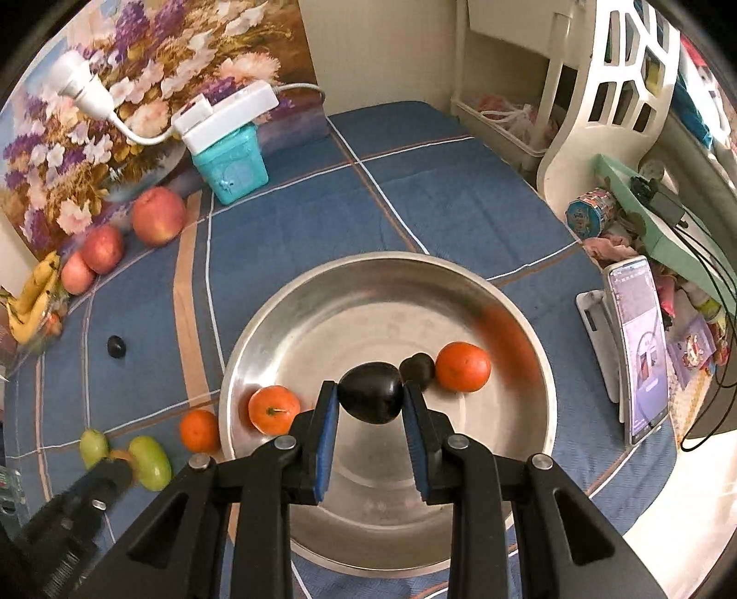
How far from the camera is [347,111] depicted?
399mm

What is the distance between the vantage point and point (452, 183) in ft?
0.969

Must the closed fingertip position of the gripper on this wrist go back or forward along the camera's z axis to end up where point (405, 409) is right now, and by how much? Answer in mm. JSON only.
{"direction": "back", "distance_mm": 20}

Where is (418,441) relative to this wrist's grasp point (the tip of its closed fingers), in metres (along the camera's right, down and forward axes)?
(0.015, 0.005, -0.044)

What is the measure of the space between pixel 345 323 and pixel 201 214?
0.261 metres

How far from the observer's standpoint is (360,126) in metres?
0.370

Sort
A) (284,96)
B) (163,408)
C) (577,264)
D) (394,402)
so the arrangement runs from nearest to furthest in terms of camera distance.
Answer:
(394,402) < (163,408) < (577,264) < (284,96)

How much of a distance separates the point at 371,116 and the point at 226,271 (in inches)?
13.53

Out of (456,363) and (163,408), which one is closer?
(456,363)

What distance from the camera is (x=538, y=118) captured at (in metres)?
0.270

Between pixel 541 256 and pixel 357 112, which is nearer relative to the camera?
pixel 541 256

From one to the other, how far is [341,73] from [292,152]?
0.176 meters

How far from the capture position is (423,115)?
379mm

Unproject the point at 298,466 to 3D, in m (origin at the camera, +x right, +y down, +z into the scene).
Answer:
(-0.020, 0.044, 0.073)

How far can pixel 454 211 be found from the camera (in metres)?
0.275

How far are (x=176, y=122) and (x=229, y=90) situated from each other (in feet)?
0.353

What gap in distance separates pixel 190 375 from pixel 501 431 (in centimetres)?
26.5

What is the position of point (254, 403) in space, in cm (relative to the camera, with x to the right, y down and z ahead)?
(-7.9, 6.1, 18.0)

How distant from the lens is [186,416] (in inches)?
7.12

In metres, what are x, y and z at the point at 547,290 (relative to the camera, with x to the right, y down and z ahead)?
(0.171, -0.025, 0.229)

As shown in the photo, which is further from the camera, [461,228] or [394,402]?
[461,228]

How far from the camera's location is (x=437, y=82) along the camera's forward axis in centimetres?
38.2

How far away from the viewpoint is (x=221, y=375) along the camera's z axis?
0.218 metres

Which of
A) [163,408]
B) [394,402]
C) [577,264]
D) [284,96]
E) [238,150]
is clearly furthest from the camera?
[284,96]

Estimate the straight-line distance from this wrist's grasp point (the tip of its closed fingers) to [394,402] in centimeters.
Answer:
2.1

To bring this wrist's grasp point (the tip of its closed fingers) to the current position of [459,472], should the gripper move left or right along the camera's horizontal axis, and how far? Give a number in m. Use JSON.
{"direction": "right", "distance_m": 0.025}

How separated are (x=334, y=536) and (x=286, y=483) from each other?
13.3 cm
